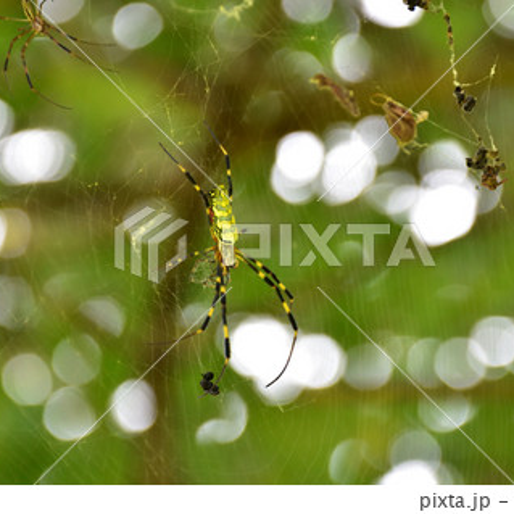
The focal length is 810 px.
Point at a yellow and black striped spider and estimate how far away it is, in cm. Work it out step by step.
Location: (229, 261)
Opposite edges: (207, 126), (268, 384)
Size in pixels = √((268 - 207)² + (384 - 126)²) = 265 px
Real size ≈ 7.2 cm
Depth = focal length × real size / size in pixels = 810 × 7.2 / 265 = 22.0 cm
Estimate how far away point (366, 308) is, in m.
0.218
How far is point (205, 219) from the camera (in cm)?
22.4
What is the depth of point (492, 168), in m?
0.218
